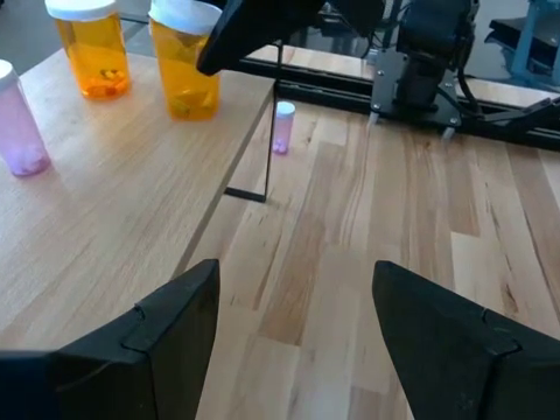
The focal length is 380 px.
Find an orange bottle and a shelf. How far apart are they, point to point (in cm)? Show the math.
Orange bottle: at (95, 53), depth ≈ 25.9 cm
Shelf: at (127, 163), depth ≈ 23.6 cm
Gap across the image ≈ 8.6 cm
Depth gap = 25.9 − 23.6 = 2.3 cm
Distance = √(gap across the image² + depth gap²) = √(8.6² + 2.3²) = 8.9 cm
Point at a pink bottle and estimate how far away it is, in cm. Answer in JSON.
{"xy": [5, 117], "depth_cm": 19.8}
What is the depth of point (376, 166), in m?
0.482
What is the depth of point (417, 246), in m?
0.395
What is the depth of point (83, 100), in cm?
28.1
